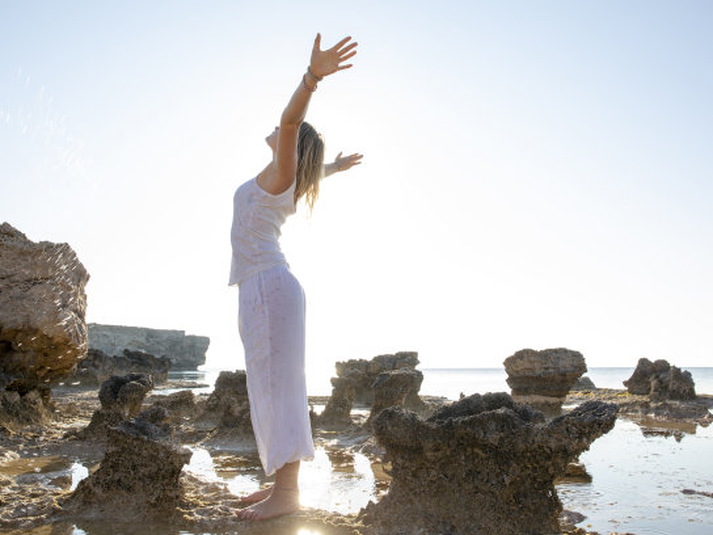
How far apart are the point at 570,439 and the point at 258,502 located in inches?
72.1

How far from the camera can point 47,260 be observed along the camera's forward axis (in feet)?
22.9

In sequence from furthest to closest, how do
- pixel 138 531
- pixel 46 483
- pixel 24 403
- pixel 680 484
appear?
1. pixel 24 403
2. pixel 680 484
3. pixel 46 483
4. pixel 138 531

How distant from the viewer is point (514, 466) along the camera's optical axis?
3.14m

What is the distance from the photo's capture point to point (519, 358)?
14036 mm

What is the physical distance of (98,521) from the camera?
319 centimetres

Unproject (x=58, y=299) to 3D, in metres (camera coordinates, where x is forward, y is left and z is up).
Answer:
(7.06, 3.68, -0.40)

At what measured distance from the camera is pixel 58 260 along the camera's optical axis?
7.16 m

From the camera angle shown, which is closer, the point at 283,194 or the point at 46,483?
the point at 283,194

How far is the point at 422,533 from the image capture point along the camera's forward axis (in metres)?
2.93

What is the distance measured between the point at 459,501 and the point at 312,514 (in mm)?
855

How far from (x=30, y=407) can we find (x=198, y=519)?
5611 mm

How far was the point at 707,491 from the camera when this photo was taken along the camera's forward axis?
185 inches

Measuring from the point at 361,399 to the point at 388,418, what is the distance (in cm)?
1467

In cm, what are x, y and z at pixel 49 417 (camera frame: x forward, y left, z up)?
(827, 445, -217)

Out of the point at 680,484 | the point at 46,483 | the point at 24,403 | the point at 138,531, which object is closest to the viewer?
the point at 138,531

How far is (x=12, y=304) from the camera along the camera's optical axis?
661cm

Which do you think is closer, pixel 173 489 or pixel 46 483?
pixel 173 489

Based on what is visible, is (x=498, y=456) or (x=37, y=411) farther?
(x=37, y=411)

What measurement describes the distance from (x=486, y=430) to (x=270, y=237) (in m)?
1.73

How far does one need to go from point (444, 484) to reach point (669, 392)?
18.4 metres

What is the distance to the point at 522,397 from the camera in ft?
46.0

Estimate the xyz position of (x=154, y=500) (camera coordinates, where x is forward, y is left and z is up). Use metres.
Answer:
(3.37, 1.19, -1.37)
